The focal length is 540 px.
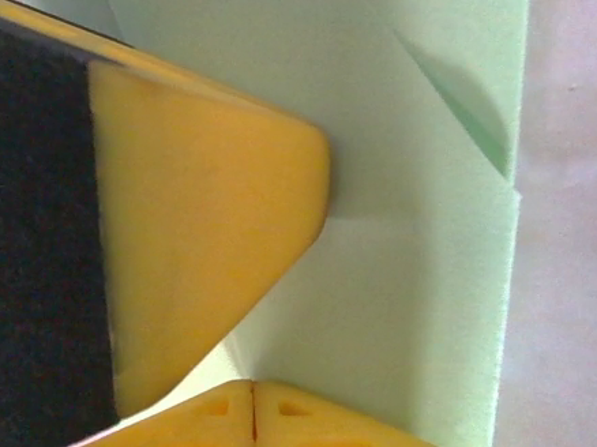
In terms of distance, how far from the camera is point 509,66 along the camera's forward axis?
0.210 feet

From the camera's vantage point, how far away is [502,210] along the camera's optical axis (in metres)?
0.068

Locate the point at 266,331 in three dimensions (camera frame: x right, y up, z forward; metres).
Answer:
(-0.006, -0.018, 0.091)

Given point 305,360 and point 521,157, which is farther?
point 305,360

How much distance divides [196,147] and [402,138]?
32 mm

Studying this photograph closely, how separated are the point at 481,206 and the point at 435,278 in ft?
0.039

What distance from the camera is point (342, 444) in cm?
7.2

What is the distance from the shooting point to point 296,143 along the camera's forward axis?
66mm

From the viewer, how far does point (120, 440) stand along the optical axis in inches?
2.71

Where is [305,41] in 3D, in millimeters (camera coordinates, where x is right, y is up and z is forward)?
(1, 26, 75)

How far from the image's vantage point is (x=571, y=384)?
69 mm

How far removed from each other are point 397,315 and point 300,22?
4.4 cm

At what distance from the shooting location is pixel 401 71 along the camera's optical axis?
0.070 m

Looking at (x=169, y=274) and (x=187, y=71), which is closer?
(x=169, y=274)

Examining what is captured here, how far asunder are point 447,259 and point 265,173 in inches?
1.12

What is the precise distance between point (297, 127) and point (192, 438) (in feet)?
0.141

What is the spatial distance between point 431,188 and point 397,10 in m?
0.023

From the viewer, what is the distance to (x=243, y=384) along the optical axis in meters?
0.088

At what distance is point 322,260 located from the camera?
0.272 feet

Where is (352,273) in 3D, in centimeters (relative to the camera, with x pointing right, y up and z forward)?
(0.8, -0.7, 8.1)

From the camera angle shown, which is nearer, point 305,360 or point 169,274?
point 169,274
